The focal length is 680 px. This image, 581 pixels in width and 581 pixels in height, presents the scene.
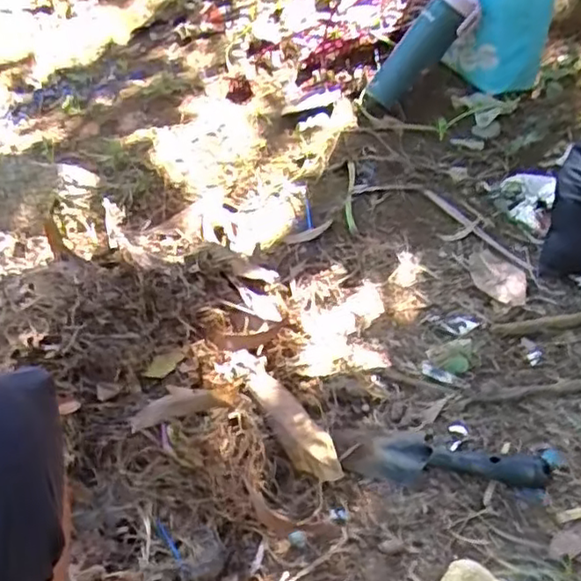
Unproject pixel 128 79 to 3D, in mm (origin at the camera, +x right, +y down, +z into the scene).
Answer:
(-314, -409, 1299)

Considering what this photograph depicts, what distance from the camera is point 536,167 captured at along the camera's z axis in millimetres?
1069

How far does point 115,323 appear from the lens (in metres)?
0.712

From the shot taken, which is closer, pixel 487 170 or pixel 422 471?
pixel 422 471

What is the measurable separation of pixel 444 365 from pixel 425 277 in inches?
6.38

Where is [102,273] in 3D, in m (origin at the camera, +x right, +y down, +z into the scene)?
(-0.216, -0.019, 0.768)

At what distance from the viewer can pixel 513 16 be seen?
1.097 metres

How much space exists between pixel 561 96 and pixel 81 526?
0.991 metres

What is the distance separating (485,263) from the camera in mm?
961

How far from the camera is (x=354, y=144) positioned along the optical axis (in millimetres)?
1135

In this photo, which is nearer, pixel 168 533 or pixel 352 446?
pixel 168 533

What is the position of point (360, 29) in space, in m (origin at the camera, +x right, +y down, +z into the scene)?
(0.130, -0.483, 1.261)

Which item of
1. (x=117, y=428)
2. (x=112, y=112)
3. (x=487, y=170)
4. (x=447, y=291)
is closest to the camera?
(x=117, y=428)

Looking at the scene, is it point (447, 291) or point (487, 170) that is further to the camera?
point (487, 170)

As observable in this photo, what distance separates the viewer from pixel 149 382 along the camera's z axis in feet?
2.332

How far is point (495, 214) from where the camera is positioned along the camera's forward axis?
1.019m

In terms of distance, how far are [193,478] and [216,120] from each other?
0.685 metres

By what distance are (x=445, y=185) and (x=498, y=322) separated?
27.1 centimetres

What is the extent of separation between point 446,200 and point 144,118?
560 millimetres

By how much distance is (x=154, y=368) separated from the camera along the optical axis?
2.337ft

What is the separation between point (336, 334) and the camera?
0.883 m

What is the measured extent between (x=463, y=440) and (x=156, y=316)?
1.230 ft

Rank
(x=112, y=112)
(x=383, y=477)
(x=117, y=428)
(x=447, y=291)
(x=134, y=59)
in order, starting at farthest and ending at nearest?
1. (x=134, y=59)
2. (x=112, y=112)
3. (x=447, y=291)
4. (x=383, y=477)
5. (x=117, y=428)
